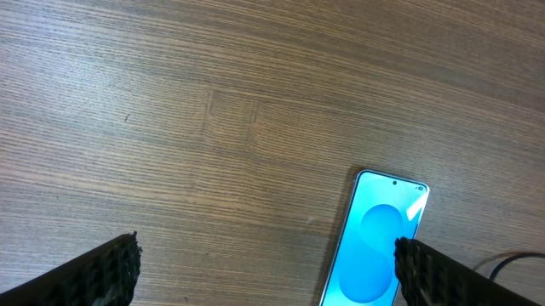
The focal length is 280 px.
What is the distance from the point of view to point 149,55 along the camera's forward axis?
213mm

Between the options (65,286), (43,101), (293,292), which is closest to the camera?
(65,286)

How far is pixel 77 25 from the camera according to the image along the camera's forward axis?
203 millimetres

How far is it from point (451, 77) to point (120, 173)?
0.984 feet

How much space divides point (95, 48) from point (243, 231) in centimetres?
18.6

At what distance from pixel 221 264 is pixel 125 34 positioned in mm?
201

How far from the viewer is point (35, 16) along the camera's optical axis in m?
0.199

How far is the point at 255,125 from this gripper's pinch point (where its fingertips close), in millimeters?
147

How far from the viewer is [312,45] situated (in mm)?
230

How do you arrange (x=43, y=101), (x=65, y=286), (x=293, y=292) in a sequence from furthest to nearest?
(x=293, y=292), (x=43, y=101), (x=65, y=286)

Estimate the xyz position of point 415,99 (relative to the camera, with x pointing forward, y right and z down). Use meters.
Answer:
(0.248, 0.130, -0.050)

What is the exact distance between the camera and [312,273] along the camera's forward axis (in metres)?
0.250

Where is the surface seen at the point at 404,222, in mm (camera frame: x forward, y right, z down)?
(251, 120, 63)

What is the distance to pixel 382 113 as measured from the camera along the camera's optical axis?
0.803ft

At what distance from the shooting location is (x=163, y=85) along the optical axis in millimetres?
216

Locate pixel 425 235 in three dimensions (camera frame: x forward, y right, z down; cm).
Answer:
(26.3, 14.7, 7.9)

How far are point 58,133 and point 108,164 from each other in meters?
0.042

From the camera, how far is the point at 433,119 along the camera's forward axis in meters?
0.253

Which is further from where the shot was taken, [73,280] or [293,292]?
[293,292]

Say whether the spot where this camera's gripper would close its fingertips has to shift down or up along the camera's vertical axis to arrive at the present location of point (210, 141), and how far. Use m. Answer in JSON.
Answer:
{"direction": "up", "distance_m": 0.044}

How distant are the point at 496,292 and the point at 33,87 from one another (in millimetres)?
281

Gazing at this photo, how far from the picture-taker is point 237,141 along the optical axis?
0.229m

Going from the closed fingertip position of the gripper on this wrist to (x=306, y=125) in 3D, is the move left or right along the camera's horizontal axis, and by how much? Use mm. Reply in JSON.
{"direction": "right", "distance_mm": 29}

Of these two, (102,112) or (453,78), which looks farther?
(453,78)

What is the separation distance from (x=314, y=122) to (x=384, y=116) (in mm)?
65

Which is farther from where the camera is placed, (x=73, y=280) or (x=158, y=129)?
(x=158, y=129)

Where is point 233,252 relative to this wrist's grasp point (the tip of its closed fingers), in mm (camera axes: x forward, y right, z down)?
(143, -33, 52)
